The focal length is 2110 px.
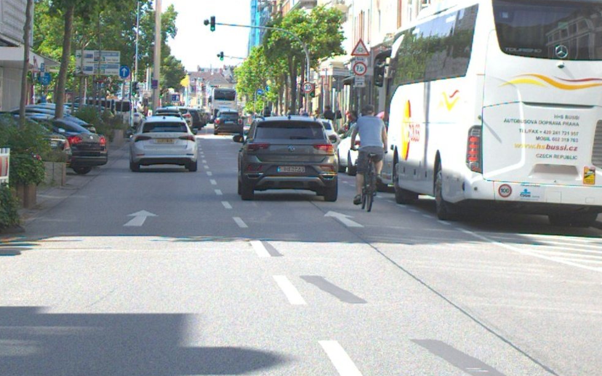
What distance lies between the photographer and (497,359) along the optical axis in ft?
43.6

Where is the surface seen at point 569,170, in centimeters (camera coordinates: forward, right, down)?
(3044, 384, -25)

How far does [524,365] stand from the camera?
42.6 feet

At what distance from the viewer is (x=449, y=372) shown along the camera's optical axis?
12578mm

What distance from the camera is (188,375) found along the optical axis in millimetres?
12404

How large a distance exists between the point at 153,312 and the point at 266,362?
3647 mm

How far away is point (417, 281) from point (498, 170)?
1141 centimetres

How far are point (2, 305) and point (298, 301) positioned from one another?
2503 mm

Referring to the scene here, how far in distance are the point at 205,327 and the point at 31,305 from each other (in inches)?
89.0

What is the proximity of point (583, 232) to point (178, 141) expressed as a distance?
26.3 m

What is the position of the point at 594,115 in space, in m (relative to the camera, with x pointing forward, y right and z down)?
(30.52, 4.21, -1.04)

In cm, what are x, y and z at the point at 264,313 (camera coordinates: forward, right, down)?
(1652, -28, 98)

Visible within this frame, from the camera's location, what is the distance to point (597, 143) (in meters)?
30.5

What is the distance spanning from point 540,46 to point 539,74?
0.41m

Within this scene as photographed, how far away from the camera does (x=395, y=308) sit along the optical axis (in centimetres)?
1674

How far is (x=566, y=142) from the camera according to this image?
3051 centimetres

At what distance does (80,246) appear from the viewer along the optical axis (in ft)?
79.6

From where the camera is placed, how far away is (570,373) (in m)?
12.6
